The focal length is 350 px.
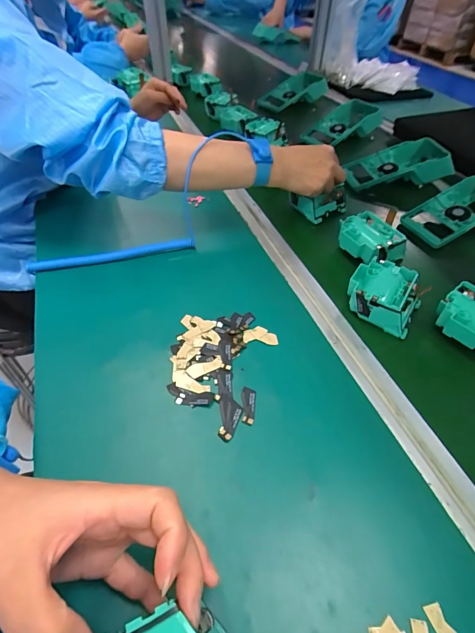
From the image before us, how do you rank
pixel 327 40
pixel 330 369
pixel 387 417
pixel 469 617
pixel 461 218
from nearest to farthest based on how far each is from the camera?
pixel 469 617 < pixel 387 417 < pixel 330 369 < pixel 461 218 < pixel 327 40

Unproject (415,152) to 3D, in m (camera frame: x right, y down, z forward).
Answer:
(0.346, -0.319, 0.677)

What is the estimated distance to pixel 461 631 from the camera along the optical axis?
226 millimetres

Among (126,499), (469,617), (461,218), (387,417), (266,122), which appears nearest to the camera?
(126,499)

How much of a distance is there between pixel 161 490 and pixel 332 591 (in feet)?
0.485

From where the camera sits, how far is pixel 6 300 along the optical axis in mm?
715

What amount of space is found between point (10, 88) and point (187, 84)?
2.588 ft

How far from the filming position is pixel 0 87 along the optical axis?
1.209ft

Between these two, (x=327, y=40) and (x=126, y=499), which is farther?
(x=327, y=40)

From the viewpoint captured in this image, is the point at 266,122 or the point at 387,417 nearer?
the point at 387,417

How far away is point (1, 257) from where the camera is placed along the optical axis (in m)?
0.551

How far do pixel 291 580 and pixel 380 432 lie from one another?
141 mm

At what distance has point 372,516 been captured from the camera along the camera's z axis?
0.270 meters

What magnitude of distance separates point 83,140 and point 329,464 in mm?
411

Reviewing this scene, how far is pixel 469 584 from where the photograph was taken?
242 millimetres

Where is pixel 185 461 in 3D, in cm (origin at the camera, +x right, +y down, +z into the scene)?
(-4.5, 12.4, 29.9)

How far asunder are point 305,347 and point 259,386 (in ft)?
0.240

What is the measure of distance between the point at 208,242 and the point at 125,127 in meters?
0.177

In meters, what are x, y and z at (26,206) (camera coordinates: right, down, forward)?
(-0.331, -0.172, 0.546)

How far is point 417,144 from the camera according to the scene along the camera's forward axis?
0.666m

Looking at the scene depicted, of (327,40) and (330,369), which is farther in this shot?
(327,40)

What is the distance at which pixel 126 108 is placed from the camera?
41.1 centimetres

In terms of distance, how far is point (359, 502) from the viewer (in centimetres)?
27.6
